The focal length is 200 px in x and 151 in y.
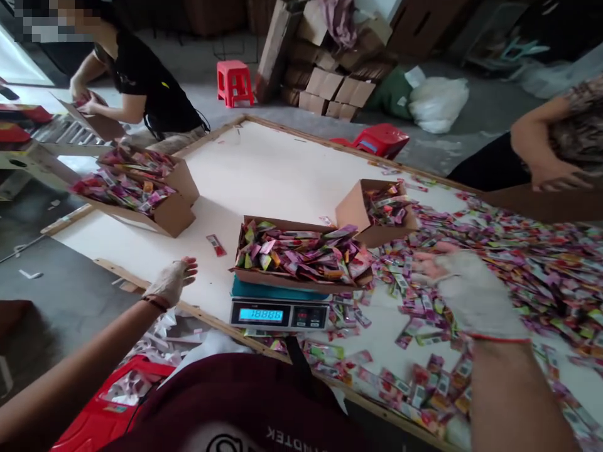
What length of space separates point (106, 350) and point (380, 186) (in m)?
0.838

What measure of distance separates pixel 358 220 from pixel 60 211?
6.929 feet

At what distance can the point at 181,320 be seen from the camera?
1.028m

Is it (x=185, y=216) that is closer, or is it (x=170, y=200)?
(x=170, y=200)

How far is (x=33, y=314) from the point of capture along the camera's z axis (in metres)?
0.946

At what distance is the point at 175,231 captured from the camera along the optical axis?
0.616 meters

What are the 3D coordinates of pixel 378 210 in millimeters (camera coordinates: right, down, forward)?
(244, -65, 702)

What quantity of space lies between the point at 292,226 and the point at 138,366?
4.299 feet

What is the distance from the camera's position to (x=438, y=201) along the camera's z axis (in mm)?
1075

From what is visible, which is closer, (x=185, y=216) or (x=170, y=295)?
(x=170, y=295)

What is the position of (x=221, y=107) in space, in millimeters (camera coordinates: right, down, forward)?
(-921, -1802, 2151)

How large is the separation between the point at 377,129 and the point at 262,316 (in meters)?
1.772

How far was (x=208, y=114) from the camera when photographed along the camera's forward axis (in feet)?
6.425

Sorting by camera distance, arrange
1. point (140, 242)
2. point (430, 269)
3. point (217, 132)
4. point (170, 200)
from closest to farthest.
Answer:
1. point (430, 269)
2. point (170, 200)
3. point (140, 242)
4. point (217, 132)

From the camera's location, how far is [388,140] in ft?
4.974

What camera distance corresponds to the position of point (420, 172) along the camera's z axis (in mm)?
1154

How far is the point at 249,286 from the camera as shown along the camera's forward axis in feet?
1.648

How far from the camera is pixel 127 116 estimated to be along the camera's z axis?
74.3 centimetres

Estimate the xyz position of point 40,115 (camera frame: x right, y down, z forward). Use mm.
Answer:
(-1380, -779, 830)

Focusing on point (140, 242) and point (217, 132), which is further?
point (217, 132)

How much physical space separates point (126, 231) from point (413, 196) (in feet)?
4.075

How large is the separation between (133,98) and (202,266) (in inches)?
36.76

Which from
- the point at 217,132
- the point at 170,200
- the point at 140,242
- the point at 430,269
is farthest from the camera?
the point at 217,132
